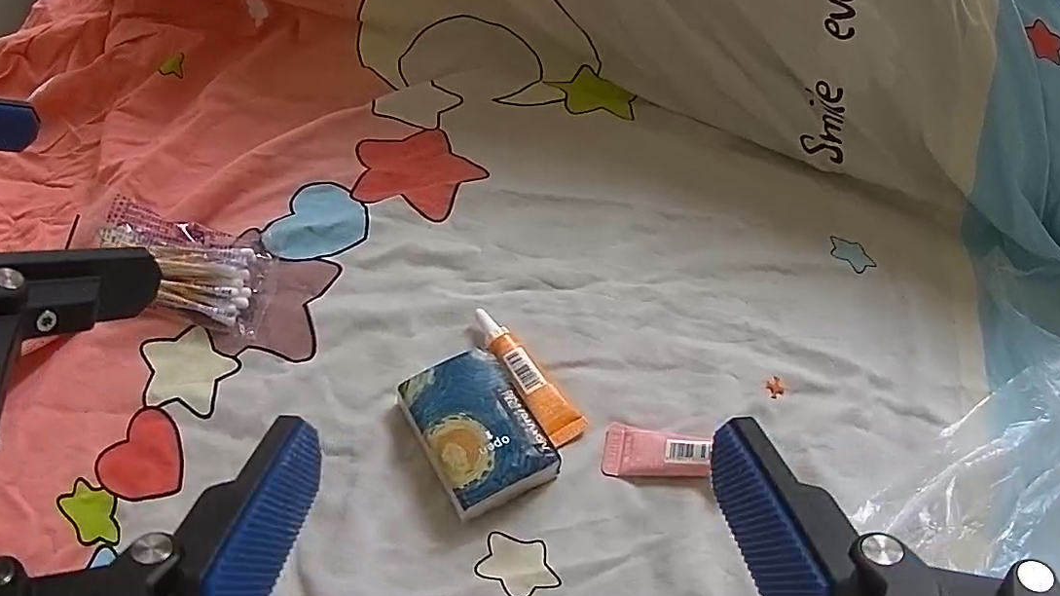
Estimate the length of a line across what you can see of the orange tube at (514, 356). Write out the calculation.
Actual size ≈ 7.7 cm
Opposite edges: (479, 308), (575, 440)
Apparent size = √((575 - 479)² + (440 - 308)²) = 163 px
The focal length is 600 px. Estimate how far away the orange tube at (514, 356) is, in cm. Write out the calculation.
Distance from the camera = focal length × actual size / apparent size = 600 × 7.7 / 163 = 28.3 cm
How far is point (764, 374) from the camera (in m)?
0.28
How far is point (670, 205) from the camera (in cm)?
35.4
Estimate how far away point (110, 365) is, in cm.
25.4
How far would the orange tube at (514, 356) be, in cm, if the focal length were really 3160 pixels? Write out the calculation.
Distance from the camera = focal length × actual size / apparent size = 3160 × 7.7 / 163 = 149.3 cm
